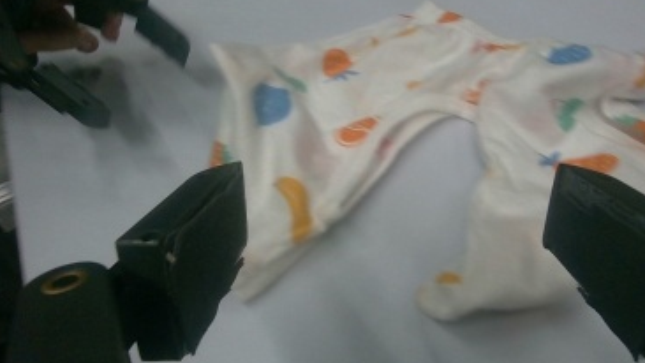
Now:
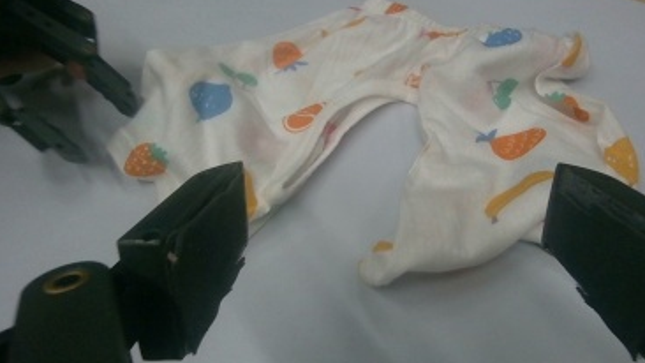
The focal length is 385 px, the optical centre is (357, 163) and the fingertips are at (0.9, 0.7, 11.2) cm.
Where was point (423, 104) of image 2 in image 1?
[483, 123]
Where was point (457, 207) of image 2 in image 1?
[525, 238]
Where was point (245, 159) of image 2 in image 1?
[300, 174]
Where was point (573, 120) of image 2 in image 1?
out of view
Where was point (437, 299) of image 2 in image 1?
[503, 337]
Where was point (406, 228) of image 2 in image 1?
[473, 260]
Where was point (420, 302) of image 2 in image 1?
[485, 339]
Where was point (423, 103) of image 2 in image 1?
[483, 121]
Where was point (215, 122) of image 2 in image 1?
[274, 129]
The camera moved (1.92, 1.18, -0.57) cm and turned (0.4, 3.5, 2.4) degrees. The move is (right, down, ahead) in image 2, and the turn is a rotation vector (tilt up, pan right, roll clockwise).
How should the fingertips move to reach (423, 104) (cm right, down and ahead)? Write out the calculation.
Match in image 1: (483, 123)
Lens distortion: small
Corrected for the turn = (483, 123) rotated by (-0.4, -3.5, -2.4) degrees = (456, 122)
Parallax in x = 456 - 423 = 33 px
Pixels from centre = 456 - 357 = 99 px
Depth = (focal length * move right - pixels from centre * move ahead) / parallax = (385 * 1.92 - 99 * (-0.57)) / 33 = (739.2 - (-56.43)) / 33 = 795.63 / 33 = 24.1 cm
Right of the camera = (x - centre x) * depth / focal length = (423 - 357) * 24.1 / 385 = 4.1 cm
Down from the camera = (y - centre y) * depth / focal length = (104 - 163) * 24.1 / 385 = -3.7 cm
Offset = (right, down, depth) - fingertips = (4.1, -3.7, 24.1) - (0.9, 0.7, 11.2) = (3.2, -4.4, 12.9) cm
Between the fingers? no
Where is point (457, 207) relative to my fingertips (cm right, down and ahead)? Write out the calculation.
Match in image 1: (525, 238)
Lens distortion: small
Corrected for the turn = (525, 238) rotated by (-0.4, -3.5, -2.4) degrees = (501, 232)
Parallax in x = 501 - 457 = 44 px
Pixels from centre = 501 - 357 = 144 px
Depth = (focal length * move right - pixels from centre * move ahead) / parallax = (385 * 1.92 - 144 * (-0.57)) / 44 = (739.2 - (-82.08)) / 44 = 821.28 / 44 = 18.7 cm
Right of the camera = (x - centre x) * depth / focal length = (457 - 357) * 18.7 / 385 = 4.9 cm
Down from the camera = (y - centre y) * depth / focal length = (207 - 163) * 18.7 / 385 = 2.1 cm
Offset = (right, down, depth) - fingertips = (4.9, 2.1, 18.7) - (0.9, 0.7, 11.2) = (4.0, 1.4, 7.5) cm
Between the fingers? no
